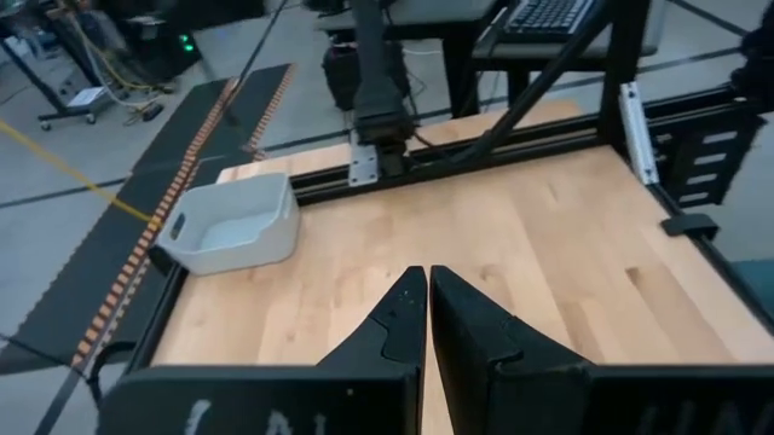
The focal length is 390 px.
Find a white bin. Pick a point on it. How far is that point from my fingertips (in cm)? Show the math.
Where the fingertips would meet: at (426, 289), depth ≈ 11.0 cm
White bin: at (230, 231), depth ≈ 67.4 cm
Ahead = object depth − fingertip depth = 67.4 − 11.0 = 56.4 cm
Right of the fingertips ≈ -28.5 cm
Down from the fingertips ≈ -0.2 cm
Distance = √(ahead² + right² + down²) = √(56.4² + (-28.5)² + (-0.2)²) = 63.2 cm
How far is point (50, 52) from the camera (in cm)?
384.9
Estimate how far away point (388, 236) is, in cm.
60.2
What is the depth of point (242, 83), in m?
3.52
